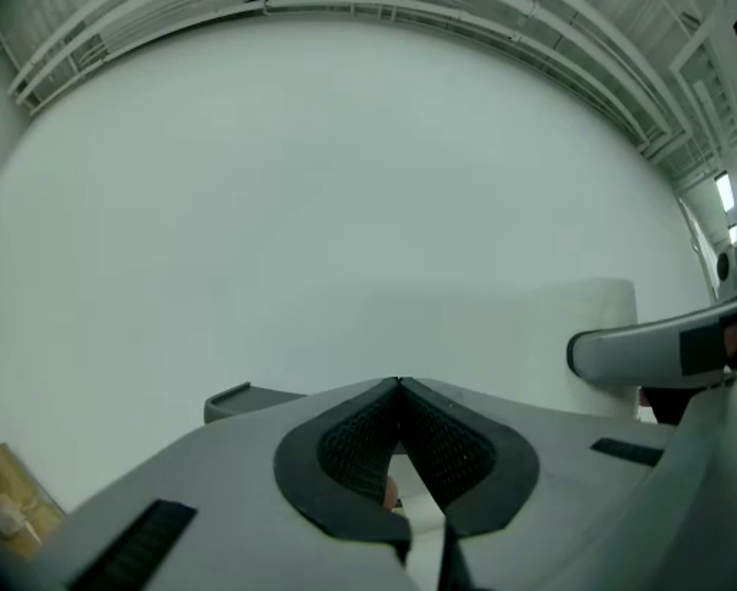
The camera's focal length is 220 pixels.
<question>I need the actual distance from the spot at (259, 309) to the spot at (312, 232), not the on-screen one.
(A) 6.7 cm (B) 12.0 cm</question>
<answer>B</answer>
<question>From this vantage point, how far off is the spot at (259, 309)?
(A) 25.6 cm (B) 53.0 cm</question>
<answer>A</answer>
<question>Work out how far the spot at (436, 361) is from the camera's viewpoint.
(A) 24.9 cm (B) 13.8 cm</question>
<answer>A</answer>
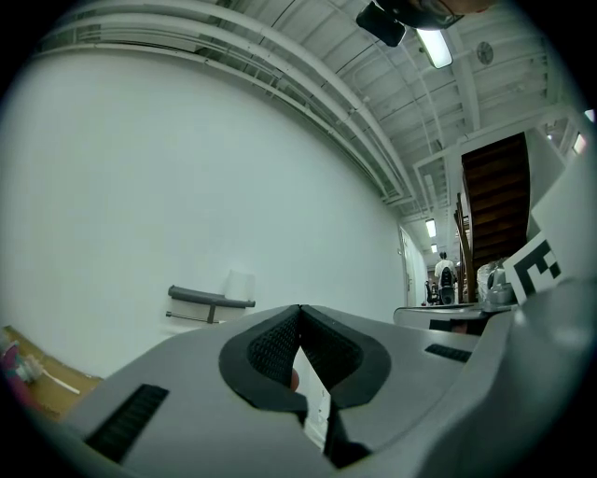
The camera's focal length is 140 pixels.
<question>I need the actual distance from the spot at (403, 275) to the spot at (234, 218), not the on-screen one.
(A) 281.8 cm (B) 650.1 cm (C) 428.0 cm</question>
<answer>A</answer>
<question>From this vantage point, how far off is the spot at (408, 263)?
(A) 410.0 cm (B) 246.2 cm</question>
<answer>B</answer>
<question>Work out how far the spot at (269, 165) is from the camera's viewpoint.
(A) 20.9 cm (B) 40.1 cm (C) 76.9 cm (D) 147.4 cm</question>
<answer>C</answer>
